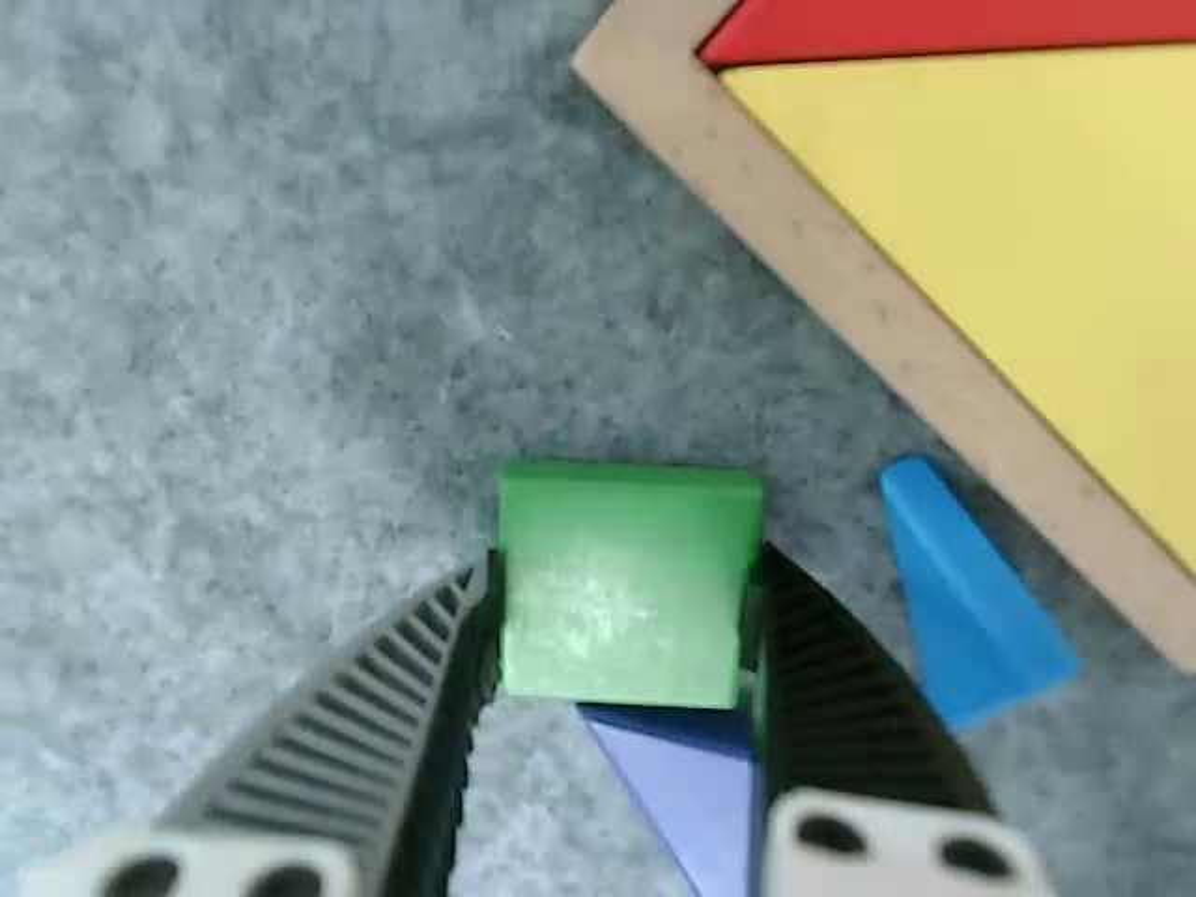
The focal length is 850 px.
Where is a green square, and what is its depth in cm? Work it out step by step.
Pixel: (628, 561)
Edge pixels: (507, 579), (744, 589)
Size in the image = √((744 − 507)² + (589 − 579)²) = 237 px
Physical size ≈ 3.2 cm
Distance from the camera = focal length × physical size ÷ size in the image = 850 × 3.2 ÷ 237 = 11.5 cm
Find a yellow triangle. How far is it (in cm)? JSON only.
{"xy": [1023, 182], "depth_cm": 9.6}
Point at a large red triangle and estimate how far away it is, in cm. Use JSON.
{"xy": [767, 28], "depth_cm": 9.1}
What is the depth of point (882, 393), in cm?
11.5
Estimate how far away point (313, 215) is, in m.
0.108
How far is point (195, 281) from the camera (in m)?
0.111
